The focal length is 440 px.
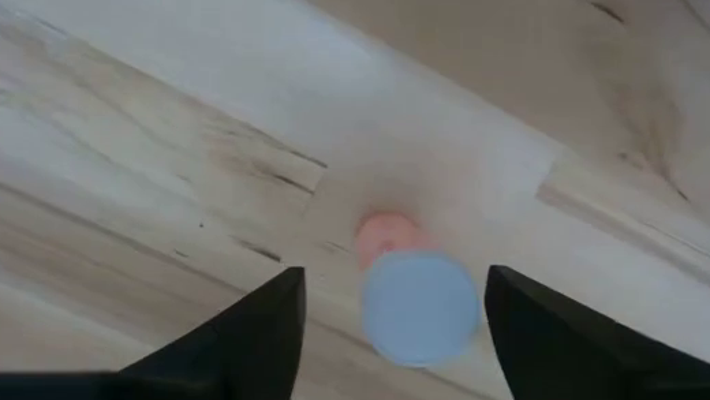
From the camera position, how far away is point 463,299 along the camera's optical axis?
0.095 m

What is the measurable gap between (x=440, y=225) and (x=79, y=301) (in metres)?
0.129

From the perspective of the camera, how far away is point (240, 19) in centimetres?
14.1

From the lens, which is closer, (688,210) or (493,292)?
(493,292)

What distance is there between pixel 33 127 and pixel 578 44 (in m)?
0.181

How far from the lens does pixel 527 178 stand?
0.159 metres

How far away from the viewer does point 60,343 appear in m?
0.154

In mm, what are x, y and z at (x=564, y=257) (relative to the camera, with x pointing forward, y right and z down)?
(166, 79, 22)

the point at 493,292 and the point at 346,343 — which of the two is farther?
the point at 346,343

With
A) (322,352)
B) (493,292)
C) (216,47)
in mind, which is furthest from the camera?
(322,352)

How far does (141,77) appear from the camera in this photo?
14.1 centimetres

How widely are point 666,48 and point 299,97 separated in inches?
5.06

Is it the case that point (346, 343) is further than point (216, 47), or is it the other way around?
point (346, 343)

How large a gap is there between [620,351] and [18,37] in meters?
0.175

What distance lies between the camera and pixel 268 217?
0.153 meters

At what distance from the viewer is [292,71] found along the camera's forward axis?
145 millimetres

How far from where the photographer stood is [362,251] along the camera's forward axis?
0.498 ft

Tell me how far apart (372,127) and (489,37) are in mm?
49

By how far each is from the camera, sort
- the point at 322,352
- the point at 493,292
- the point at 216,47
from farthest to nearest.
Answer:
the point at 322,352 > the point at 216,47 > the point at 493,292

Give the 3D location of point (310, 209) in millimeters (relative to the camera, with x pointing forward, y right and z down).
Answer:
(154, -15, 3)

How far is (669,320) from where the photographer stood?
175mm

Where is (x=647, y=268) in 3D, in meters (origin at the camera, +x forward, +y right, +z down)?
(0.170, 0.113, 0.026)
